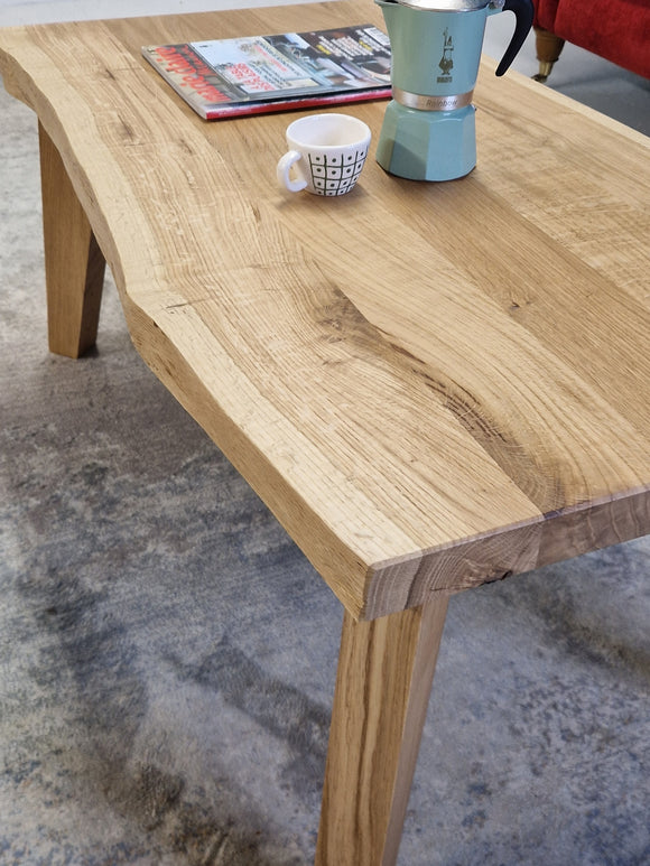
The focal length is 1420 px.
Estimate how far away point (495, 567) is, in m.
1.050
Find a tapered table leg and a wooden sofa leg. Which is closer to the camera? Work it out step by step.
Tapered table leg: at (67, 259), depth ≈ 175.3 cm
Wooden sofa leg: at (546, 52), depth ≈ 268.7 cm
Comparison: 175.3 < 268.7
Closer to the camera: tapered table leg
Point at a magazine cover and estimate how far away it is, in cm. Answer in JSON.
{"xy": [277, 70], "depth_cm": 155.1}
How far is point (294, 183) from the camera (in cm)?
133.9
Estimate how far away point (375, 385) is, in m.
1.132
